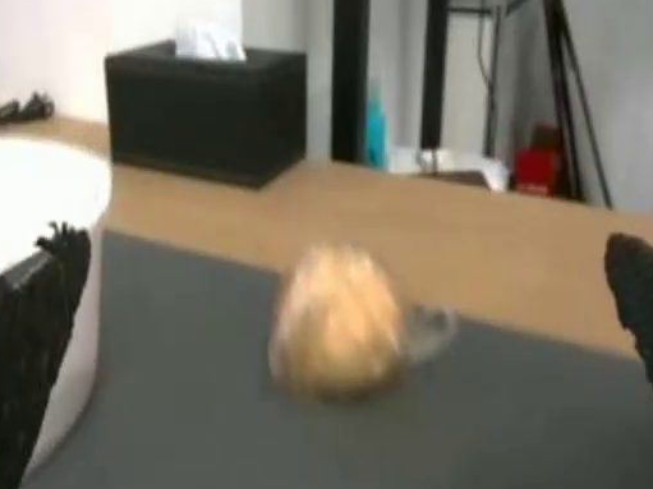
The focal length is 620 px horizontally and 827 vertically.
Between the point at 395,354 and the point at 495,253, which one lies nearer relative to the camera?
the point at 395,354

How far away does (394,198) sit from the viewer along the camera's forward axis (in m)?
0.661

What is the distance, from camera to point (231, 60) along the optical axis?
68.7 cm

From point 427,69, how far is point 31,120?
0.822 meters

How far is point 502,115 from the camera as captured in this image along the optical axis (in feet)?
6.784

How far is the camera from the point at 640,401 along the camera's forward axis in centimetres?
38.4

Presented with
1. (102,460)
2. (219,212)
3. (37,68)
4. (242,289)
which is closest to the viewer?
(102,460)

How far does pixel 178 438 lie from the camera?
1.140ft

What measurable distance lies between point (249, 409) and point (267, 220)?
0.841 ft

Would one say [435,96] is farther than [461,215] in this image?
Yes

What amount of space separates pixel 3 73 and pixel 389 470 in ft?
2.805

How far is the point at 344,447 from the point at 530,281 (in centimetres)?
23.7

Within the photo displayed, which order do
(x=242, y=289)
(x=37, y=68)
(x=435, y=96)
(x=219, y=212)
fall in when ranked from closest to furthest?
(x=242, y=289) → (x=219, y=212) → (x=37, y=68) → (x=435, y=96)

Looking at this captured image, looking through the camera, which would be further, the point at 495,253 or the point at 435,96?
the point at 435,96

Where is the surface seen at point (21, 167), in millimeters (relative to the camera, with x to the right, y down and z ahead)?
(-211, -40, 420)

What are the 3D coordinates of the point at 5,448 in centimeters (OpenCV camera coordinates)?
(-4.8, 2.3, 9.0)

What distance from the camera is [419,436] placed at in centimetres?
35.5

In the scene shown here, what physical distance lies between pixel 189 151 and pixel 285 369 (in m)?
0.362

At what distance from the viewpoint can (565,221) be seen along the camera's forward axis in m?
0.617

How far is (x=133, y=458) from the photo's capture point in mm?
334

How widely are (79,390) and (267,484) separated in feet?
0.366

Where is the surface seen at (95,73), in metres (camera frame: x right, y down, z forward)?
(-0.328, -0.183, 0.870)

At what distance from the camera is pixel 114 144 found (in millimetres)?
724
